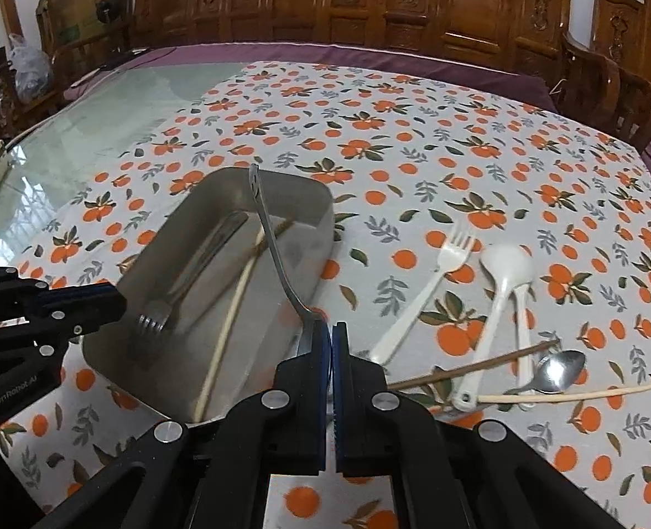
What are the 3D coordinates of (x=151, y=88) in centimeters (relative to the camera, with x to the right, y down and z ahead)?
(-40.2, -39.9, 63.5)

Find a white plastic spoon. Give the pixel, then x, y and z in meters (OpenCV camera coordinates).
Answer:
(497, 296), at (0.137, 0.027, 0.247)

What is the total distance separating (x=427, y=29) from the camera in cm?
97.6

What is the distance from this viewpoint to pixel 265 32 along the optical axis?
1.203m

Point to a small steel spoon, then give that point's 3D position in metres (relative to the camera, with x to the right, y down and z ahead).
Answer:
(561, 368), at (0.164, 0.075, 0.189)

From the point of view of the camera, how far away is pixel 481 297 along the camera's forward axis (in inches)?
10.27

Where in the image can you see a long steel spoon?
[280,268]

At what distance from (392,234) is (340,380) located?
23.1 centimetres

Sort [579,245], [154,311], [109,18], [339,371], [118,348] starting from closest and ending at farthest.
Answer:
[339,371], [118,348], [154,311], [579,245], [109,18]

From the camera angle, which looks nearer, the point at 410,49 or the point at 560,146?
the point at 560,146

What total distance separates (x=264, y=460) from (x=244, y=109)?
21.01 inches

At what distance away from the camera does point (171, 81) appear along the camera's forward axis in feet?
2.109

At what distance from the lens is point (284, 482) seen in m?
0.180

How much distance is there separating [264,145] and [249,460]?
0.411 meters

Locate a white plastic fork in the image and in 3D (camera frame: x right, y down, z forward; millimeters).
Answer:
(425, 296), at (78, 26, 258)

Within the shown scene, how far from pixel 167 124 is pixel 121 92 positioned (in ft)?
1.168

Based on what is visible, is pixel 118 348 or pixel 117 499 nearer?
pixel 117 499

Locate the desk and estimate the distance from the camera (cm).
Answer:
(442, 141), 41.6 cm

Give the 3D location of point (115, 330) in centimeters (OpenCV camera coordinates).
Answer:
(-15.4, 5.0, 21.4)

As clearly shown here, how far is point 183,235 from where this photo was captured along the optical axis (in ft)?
0.912

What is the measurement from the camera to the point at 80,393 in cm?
21.1

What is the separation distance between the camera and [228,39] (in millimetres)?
1276
